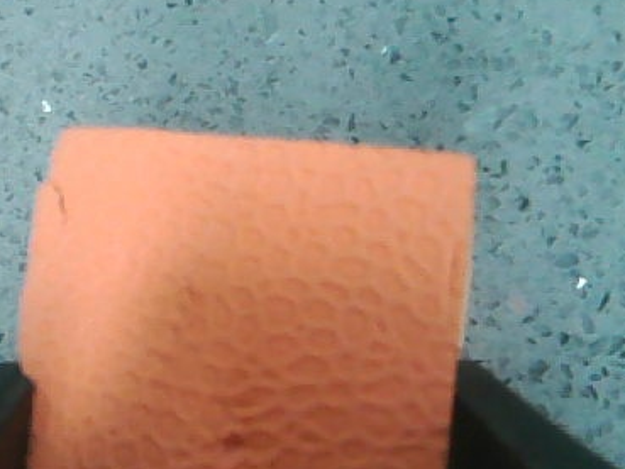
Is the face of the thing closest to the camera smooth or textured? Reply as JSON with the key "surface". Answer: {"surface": "textured"}
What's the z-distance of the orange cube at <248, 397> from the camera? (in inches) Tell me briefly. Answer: Looks like 3.9 inches.
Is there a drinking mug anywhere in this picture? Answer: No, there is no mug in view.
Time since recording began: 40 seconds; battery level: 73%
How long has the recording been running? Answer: The recording has been running for 40 seconds.
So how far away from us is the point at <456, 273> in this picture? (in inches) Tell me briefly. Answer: 4.0 inches or so.
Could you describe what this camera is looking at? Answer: A blocky orange object with a dimpled, pebbly texture fills much of the view. It is seen against a speckled grey-green surface, and dark, blurry shapes that look like gripper fingers show at the lower left and right edges.
